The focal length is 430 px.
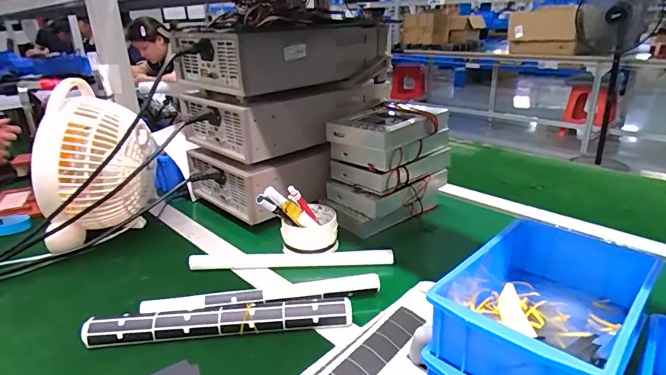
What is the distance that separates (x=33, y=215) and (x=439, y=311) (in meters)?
0.792

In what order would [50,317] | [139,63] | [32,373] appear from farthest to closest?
[139,63], [50,317], [32,373]

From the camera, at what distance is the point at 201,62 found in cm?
69.0

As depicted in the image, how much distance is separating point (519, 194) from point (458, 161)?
22.4 centimetres

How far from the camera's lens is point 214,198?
79.4 cm

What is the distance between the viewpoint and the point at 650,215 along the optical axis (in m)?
0.739

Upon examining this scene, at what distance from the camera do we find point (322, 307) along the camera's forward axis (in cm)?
49.8

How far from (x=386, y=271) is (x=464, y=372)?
280 millimetres

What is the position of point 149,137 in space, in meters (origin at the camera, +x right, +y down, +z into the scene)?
(-0.308, -0.083, 0.715)

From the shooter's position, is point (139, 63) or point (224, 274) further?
point (139, 63)

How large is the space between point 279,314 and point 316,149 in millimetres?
345

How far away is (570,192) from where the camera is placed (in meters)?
0.852

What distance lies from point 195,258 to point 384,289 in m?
0.274

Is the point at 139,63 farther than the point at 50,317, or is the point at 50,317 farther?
the point at 139,63

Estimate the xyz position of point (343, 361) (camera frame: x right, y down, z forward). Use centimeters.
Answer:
(1.1, 17.9, 43.8)

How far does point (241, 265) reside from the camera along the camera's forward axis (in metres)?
0.623

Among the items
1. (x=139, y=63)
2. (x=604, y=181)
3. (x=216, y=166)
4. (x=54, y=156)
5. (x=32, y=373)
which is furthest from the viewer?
(x=139, y=63)

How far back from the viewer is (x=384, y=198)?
0.694m

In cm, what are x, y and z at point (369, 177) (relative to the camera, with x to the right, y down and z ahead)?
(6.0, -1.7, 70.4)

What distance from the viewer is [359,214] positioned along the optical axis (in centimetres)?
71.9

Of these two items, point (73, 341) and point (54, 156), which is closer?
point (73, 341)

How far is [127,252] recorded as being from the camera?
2.201ft

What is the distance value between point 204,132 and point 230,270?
0.917ft
